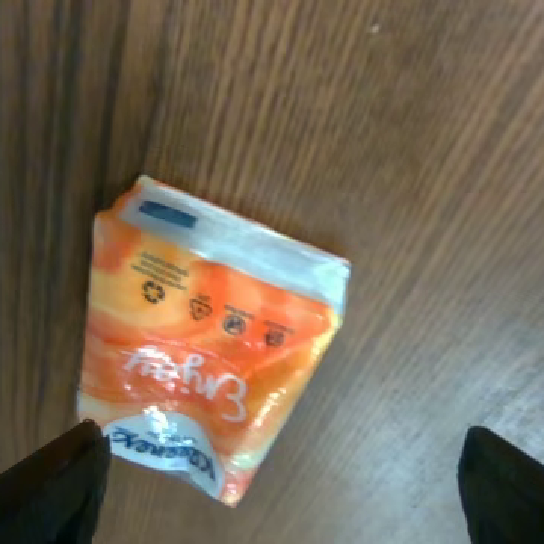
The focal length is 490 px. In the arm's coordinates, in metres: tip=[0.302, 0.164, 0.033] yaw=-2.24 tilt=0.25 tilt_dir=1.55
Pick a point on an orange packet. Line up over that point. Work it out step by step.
Orange packet: pixel (216, 296)
Where the gripper would land: (296, 384)
Gap right in the picture ~ -0.018 m
Gap up in the picture ~ 0.019 m
Picture right, in the arm's axes = (cos(yaw), sin(yaw)) = (cos(-2.24), sin(-2.24)) = (-0.620, -0.784)
Picture up, in the arm's axes = (-sin(yaw), cos(yaw)) = (0.784, -0.620)
Move = gap right * picture right + gap up * picture up = -0.018 * (-0.620, -0.784) + 0.019 * (0.784, -0.620) = (0.026, 0.002) m
New position = tip + move = (0.302, 0.164) + (0.026, 0.002) = (0.328, 0.166) m
Distance to move = sqrt(0.026**2 + 0.002**2) = 0.026 m
Lined up to begin with (within 0.02 m)? 0.026 >= 0.02, so no
